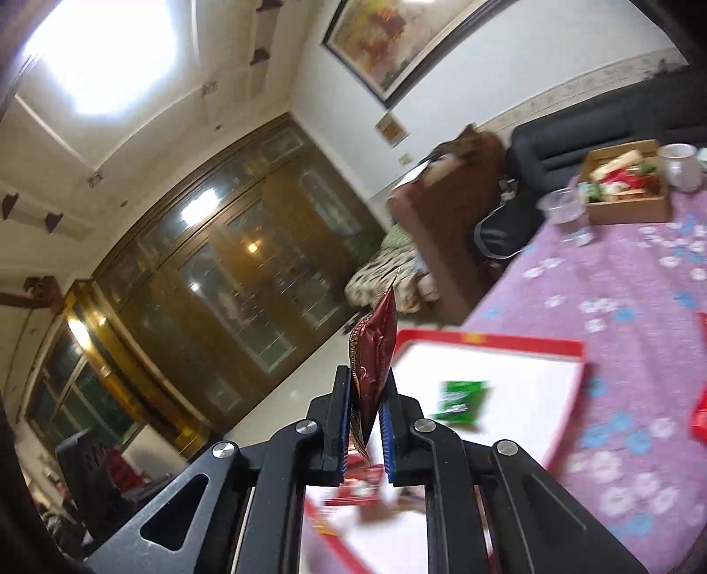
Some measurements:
For the spot at column 398, row 375 versus the spot at column 326, row 218, closer to the camera is the spot at column 398, row 375.
From the spot at column 398, row 375 to the spot at column 354, row 231 it is 310 cm.
Out of the spot at column 287, row 439 and the spot at column 179, row 327, the one further from the camera is the spot at column 179, row 327.
The spot at column 210, row 301 lies at roughly 272 cm from the camera.
By my estimate, the spot at column 175, row 179 is 244 cm from the camera.
Seen from the camera, the spot at column 354, row 231 lies at a depth of 329 cm.
distance from the spot at column 179, row 327 to the spot at column 175, row 179 is roughly 176 cm
